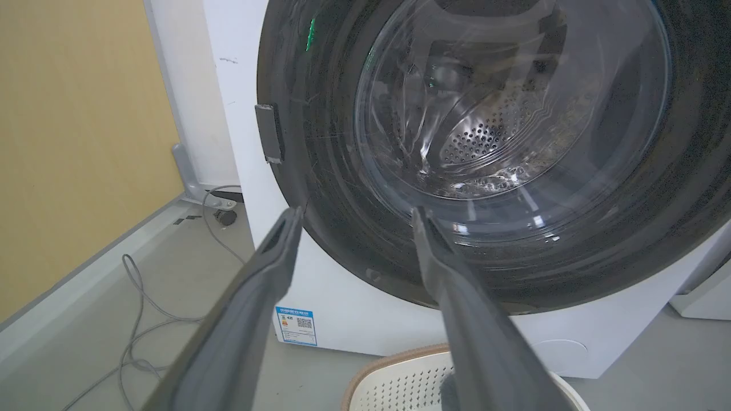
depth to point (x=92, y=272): 28 inches
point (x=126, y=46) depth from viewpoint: 28 inches
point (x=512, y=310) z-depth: 14 inches
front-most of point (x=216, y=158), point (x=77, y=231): Point (x=77, y=231)
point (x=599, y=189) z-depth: 12 inches
